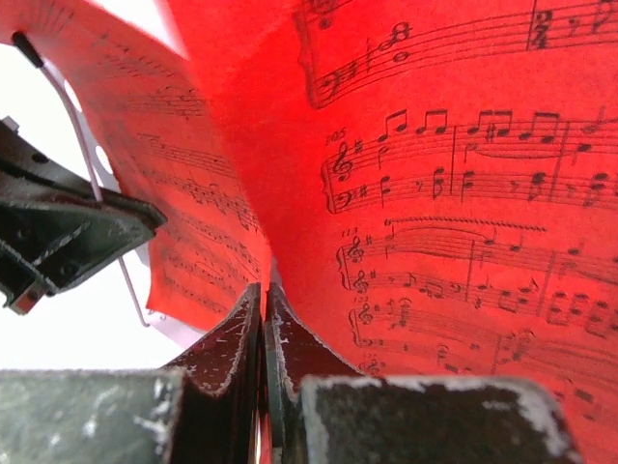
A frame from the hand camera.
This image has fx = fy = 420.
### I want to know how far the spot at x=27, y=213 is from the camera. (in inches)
8.3 inches, roughly.

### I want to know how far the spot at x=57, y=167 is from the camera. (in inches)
8.4 inches, roughly.

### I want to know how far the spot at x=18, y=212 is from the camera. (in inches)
8.4 inches, roughly.

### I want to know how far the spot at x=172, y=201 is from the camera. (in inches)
8.2 inches, roughly.

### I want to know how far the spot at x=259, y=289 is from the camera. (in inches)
5.4 inches, roughly.

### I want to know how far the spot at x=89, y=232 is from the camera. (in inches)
8.3 inches, roughly.

